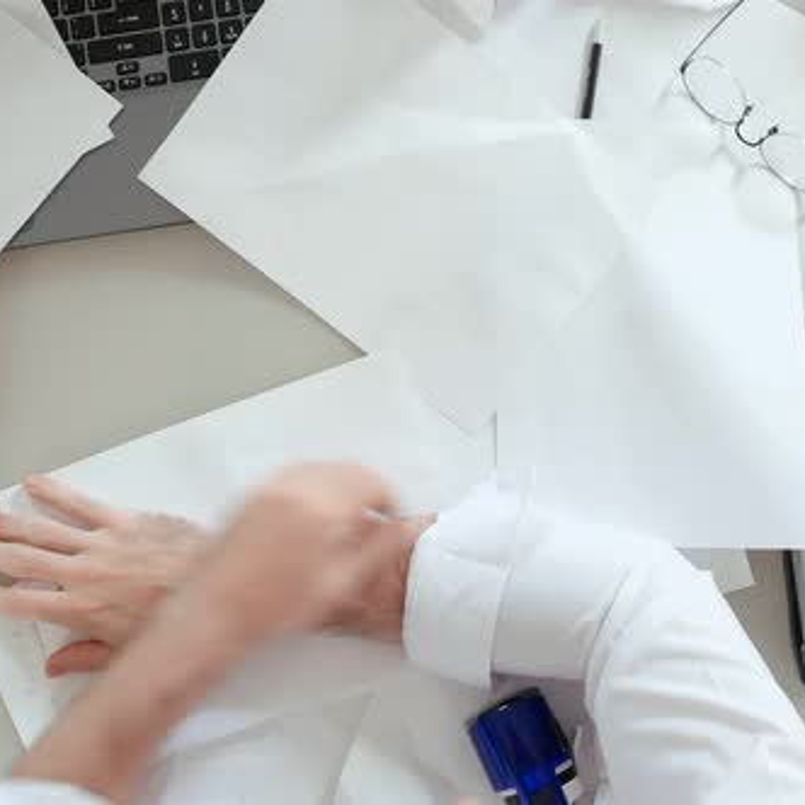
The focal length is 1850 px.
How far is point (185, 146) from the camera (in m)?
1.130
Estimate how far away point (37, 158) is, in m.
1.126
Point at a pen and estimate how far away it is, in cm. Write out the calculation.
Location: (592, 71)
Edges: (585, 120), (600, 18)
Span in the image = sqrt((600 - 585)^2 + (120 - 18)^2) = 103 px
Physical span ≈ 6.4 cm
Distance = focal length * physical span / span in the image = 1850 * 6.4 / 103 = 115.0 cm
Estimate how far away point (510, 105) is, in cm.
113.6
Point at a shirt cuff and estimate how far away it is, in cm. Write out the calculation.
Location: (459, 587)
Edges: (440, 675), (486, 486)
Span in the image = sqrt((486 - 440)^2 + (675 - 486)^2) = 195 px
Physical span ≈ 11.3 cm
Distance = focal length * physical span / span in the image = 1850 * 11.3 / 195 = 107.2 cm
